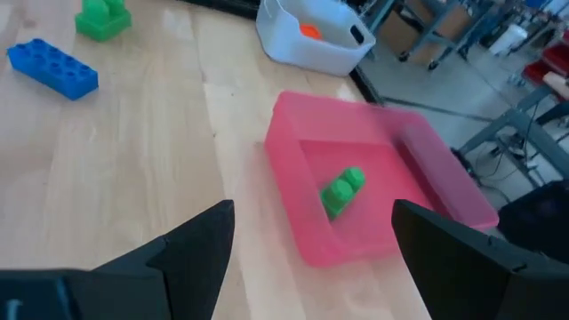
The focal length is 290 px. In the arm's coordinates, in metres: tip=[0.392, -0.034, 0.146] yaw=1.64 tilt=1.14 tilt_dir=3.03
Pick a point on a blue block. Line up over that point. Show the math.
Blue block: pixel (38, 59)
Going straight down, the gripper lands at: (223, 315)
Gap right in the image ≈ -0.203 m
Gap up in the image ≈ 0.178 m
Image right, in the arm's axes = (cos(yaw), sin(yaw)) = (cos(1.64), sin(1.64)) = (-0.069, 0.998)
Image up, in the arm's axes = (-sin(yaw), cos(yaw)) = (-0.998, -0.069)
Move = gap right * image right + gap up * image up = -0.203 * (-0.069, 0.998) + 0.178 * (-0.998, -0.069) = (-0.164, -0.215) m
Target = tip + move = (0.392, -0.034) + (-0.164, -0.215) = (0.228, -0.249) m
Distance to move = sqrt((-0.164)^2 + (-0.215)^2) = 0.270 m
Lined up already (within 0.02 m)? 0.270 >= 0.02, so no
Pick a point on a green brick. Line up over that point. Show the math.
Green brick: pixel (103, 19)
Going straight down, the gripper lands at: (223, 315)
Gap right in the image ≈ -0.187 m
Gap up in the image ≈ 0.271 m
Image right, in the arm's axes = (cos(yaw), sin(yaw)) = (cos(1.64), sin(1.64)) = (-0.069, 0.998)
Image up, in the arm's axes = (-sin(yaw), cos(yaw)) = (-0.998, -0.069)
Move = gap right * image right + gap up * image up = -0.187 * (-0.069, 0.998) + 0.271 * (-0.998, -0.069) = (-0.258, -0.205) m
Target = tip + move = (0.392, -0.034) + (-0.258, -0.205) = (0.134, -0.239) m
Distance to move = sqrt((-0.258)^2 + (-0.205)^2) = 0.330 m
Lined up already (within 0.02 m)? 0.330 >= 0.02, so no
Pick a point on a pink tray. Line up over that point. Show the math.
Pink tray: pixel (331, 134)
Going straight down, the gripper lands at: (223, 315)
Gap right in the image ≈ 0.106 m
Gap up in the image ≈ 0.226 m
Image right, in the arm's axes = (cos(yaw), sin(yaw)) = (cos(1.64), sin(1.64)) = (-0.069, 0.998)
Image up, in the arm's axes = (-sin(yaw), cos(yaw)) = (-0.998, -0.069)
Move = gap right * image right + gap up * image up = 0.106 * (-0.069, 0.998) + 0.226 * (-0.998, -0.069) = (-0.233, 0.090) m
Target = tip + move = (0.392, -0.034) + (-0.233, 0.090) = (0.159, 0.056) m
Distance to move = sqrt((-0.233)^2 + 0.090^2) = 0.250 m
Lined up already (within 0.02 m)? 0.250 >= 0.02, so no
